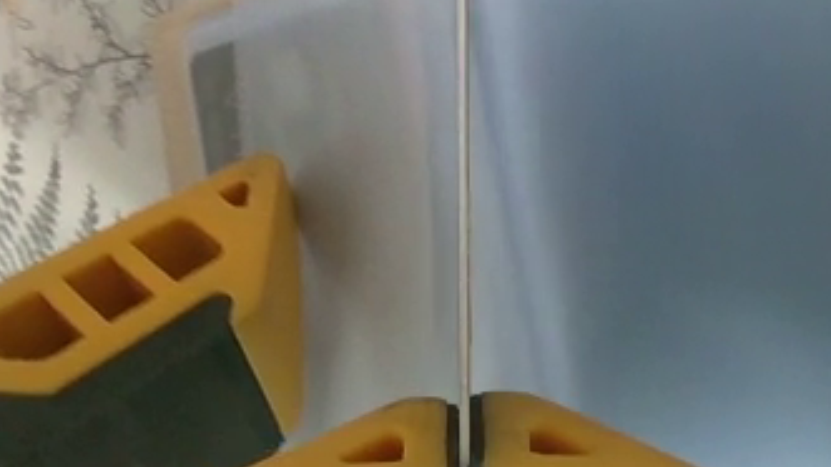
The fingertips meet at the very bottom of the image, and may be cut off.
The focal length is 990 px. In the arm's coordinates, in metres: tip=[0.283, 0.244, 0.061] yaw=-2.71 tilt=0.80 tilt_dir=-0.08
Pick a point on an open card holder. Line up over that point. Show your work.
Open card holder: pixel (784, 166)
Spot straight below the gripper: (689, 335)
Error right in the image ≈ 0.012 m
Error up in the image ≈ 0.023 m
Image right, in the arm's axes = (cos(yaw), sin(yaw)) = (cos(-2.71), sin(-2.71)) = (-0.908, -0.418)
Image up, in the arm's axes = (-sin(yaw), cos(yaw)) = (0.418, -0.908)
Move = error right * image right + error up * image up = 0.012 * (-0.908, -0.418) + 0.023 * (0.418, -0.908) = (-0.001, -0.026) m
Target = tip + move = (0.283, 0.244) + (-0.001, -0.026) = (0.282, 0.218) m
Distance to move = sqrt((-0.001)^2 + (-0.026)^2) = 0.026 m
Lined up before the move (within 0.02 m)? 0.026 >= 0.02, so no
